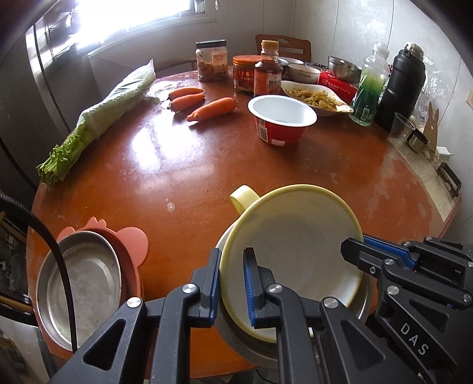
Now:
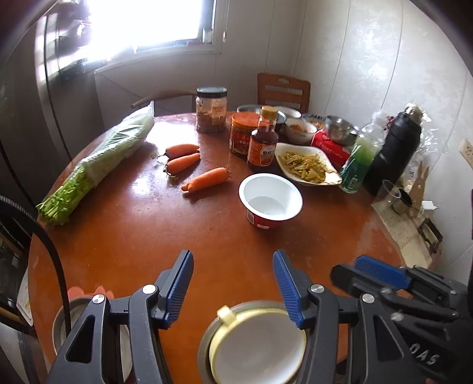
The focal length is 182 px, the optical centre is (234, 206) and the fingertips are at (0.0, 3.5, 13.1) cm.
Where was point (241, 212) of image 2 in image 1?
[253, 134]
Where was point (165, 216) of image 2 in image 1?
[170, 145]
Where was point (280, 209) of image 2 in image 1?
[294, 120]
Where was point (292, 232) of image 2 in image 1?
[310, 150]
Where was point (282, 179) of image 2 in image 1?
[292, 98]
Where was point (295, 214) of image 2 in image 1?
[311, 123]
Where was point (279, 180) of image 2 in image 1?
[289, 100]
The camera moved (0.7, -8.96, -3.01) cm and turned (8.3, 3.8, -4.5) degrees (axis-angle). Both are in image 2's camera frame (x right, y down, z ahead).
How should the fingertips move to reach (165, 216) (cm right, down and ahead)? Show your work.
Same point in image 1: (170, 145)
Lens distortion: too large to triangulate
Depth by eye ≈ 31.8 cm
Right of the camera ≈ -12.8 cm
Down from the camera ≈ 1.8 cm
From the fingertips = (right, down, depth) - fingertips = (-12.8, 1.8, 31.8) - (0.0, 3.5, 13.1) = (-12.8, -1.7, 18.7) cm
If I closed now, would that point be between the fingertips? no
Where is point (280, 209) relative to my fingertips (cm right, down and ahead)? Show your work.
Same point in image 1: (294, 120)
Lens distortion: too large to triangulate
Depth by eye ≈ 34.4 cm
Right of the camera ≈ 8.8 cm
Down from the camera ≈ 0.7 cm
From the fingertips = (right, down, depth) - fingertips = (8.8, 0.7, 34.4) - (0.0, 3.5, 13.1) = (8.8, -2.8, 21.3) cm
If I closed now, would that point be between the fingertips? no
